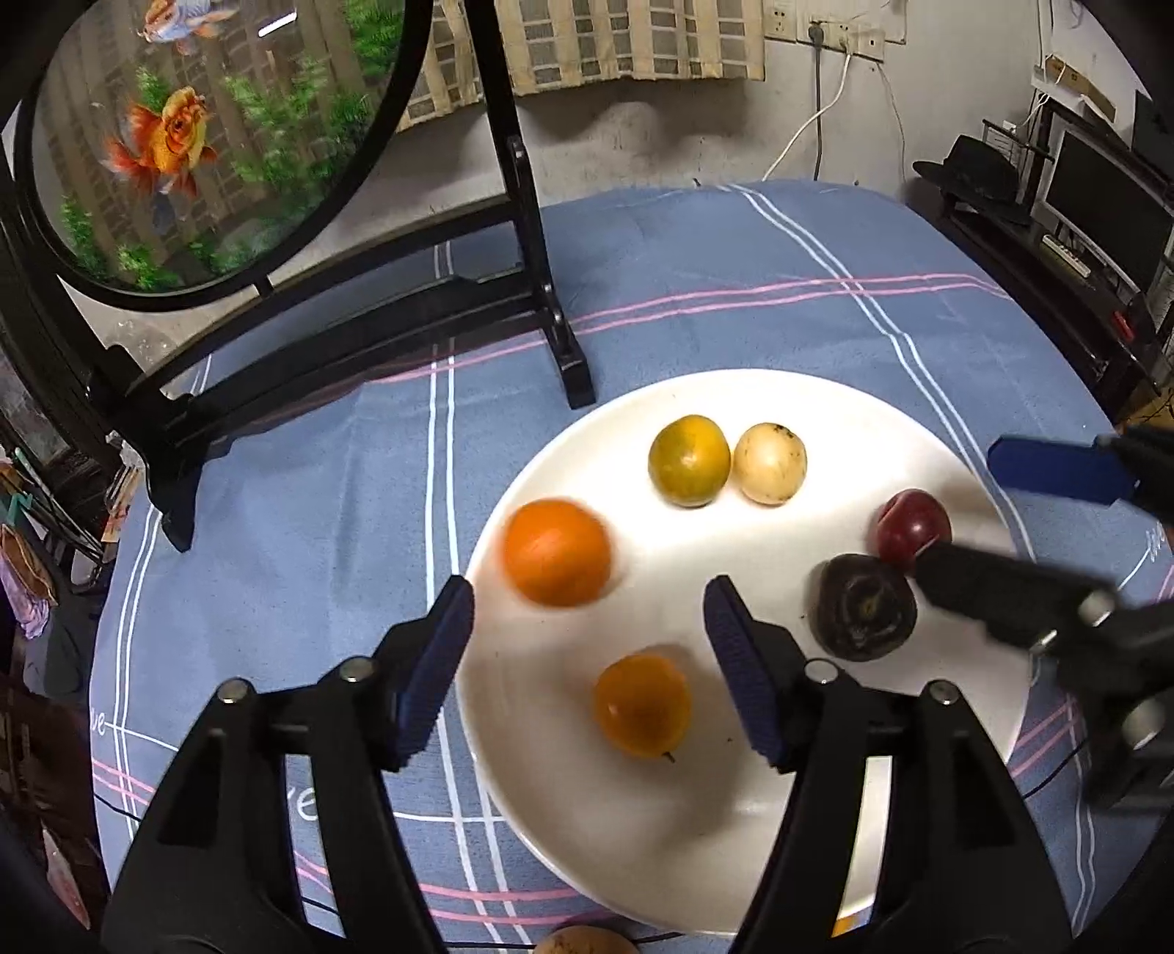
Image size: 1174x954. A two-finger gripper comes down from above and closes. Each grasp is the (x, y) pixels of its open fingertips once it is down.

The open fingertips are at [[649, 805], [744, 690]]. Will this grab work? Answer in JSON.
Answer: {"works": false, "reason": "slips"}

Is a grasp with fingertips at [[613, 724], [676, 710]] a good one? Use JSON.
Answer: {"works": false, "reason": "too_narrow"}

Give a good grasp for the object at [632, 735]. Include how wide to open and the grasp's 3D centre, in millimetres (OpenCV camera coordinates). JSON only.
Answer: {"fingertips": [[594, 759], [695, 652]], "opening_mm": 59, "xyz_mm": [23, 93, 155]}

